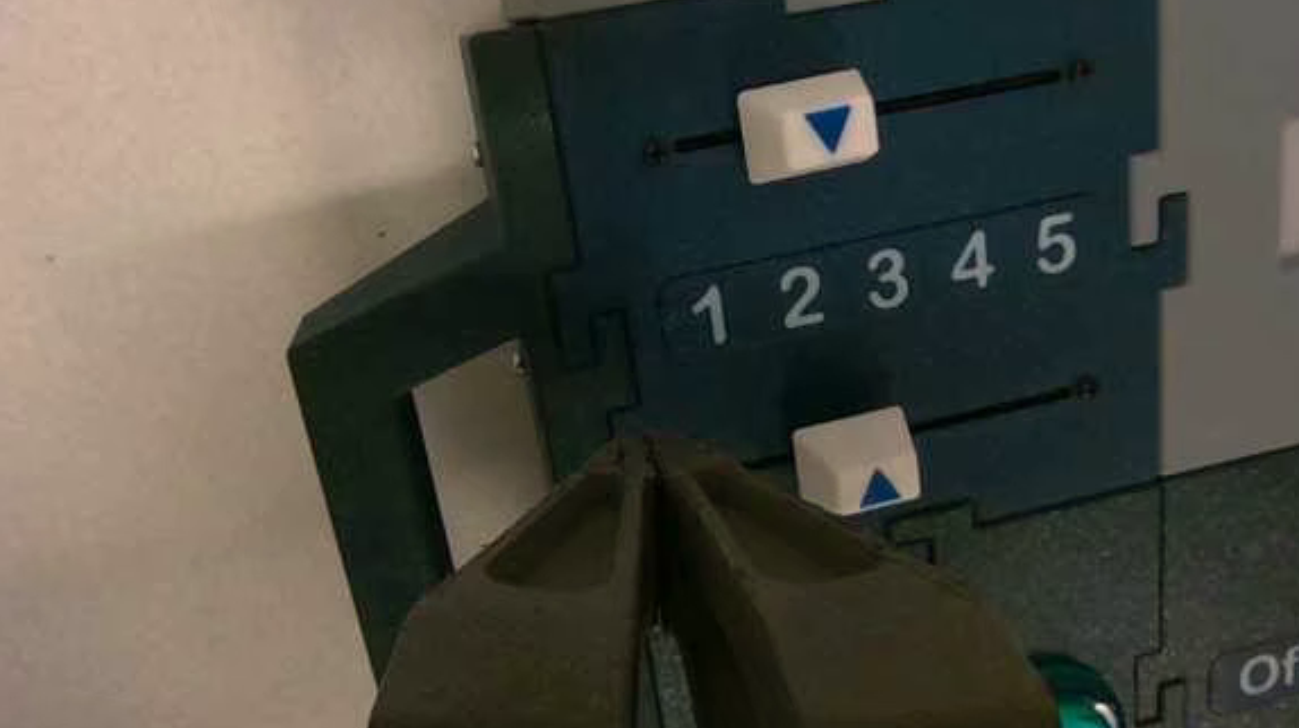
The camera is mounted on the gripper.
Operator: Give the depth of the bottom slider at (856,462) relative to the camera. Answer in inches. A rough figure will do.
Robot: 6
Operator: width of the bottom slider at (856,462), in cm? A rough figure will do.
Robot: 2
